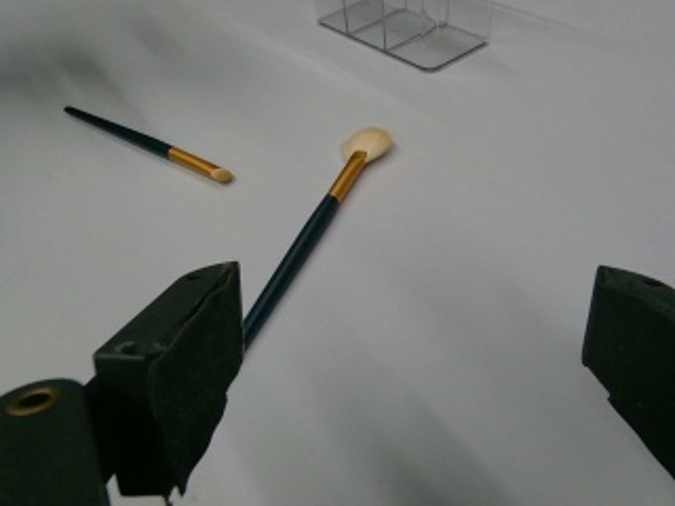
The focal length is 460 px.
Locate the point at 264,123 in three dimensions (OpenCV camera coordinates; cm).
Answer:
(-4.2, -7.6, 27.2)

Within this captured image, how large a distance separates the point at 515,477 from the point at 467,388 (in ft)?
0.096

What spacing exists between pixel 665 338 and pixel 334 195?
15.7 cm

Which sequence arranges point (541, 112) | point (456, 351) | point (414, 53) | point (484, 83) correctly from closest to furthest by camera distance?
1. point (456, 351)
2. point (541, 112)
3. point (484, 83)
4. point (414, 53)

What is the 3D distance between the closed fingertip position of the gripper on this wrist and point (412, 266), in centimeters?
7.4

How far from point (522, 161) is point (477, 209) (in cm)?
4.2

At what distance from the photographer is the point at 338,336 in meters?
0.168

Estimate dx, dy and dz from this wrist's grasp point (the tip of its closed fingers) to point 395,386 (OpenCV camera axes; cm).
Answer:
(0.3, 3.8, 4.0)

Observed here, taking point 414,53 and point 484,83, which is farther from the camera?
point 414,53

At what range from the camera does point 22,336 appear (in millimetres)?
191

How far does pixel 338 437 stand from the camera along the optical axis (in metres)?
0.143

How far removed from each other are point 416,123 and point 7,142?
253 mm

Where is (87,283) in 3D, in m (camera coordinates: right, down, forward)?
(-0.108, 0.013, 0.206)

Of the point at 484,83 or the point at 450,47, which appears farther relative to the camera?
the point at 450,47

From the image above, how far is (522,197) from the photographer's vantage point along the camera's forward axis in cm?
20.0

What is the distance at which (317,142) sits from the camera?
0.251m

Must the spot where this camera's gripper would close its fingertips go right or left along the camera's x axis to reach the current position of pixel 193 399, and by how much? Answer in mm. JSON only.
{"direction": "left", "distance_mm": 40}

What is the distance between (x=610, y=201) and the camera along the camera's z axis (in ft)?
0.626

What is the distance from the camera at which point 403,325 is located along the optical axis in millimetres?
166

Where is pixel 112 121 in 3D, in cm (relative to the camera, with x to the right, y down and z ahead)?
(-14.1, -8.3, 29.9)

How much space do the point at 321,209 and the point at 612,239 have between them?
0.122 meters

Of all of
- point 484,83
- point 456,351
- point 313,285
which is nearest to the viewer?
point 456,351

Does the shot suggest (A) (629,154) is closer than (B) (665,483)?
No

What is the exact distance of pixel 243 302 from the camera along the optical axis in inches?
7.32

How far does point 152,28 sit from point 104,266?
0.898 ft

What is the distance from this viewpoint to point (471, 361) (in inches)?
6.02

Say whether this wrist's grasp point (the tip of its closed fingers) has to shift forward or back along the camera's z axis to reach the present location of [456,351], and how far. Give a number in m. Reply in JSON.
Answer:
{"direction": "forward", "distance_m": 0.045}
